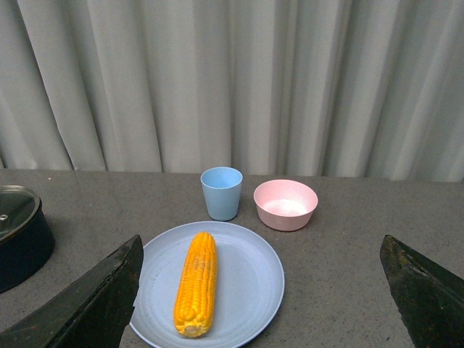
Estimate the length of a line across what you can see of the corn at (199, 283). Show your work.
True size ≈ 4.6 cm
Endpoints: (180, 282), (215, 285)
Apparent size = sqrt((215 - 180)^2 + (285 - 282)^2) = 35 px
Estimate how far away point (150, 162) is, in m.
0.711
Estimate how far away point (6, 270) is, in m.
0.416
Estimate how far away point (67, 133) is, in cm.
66.5
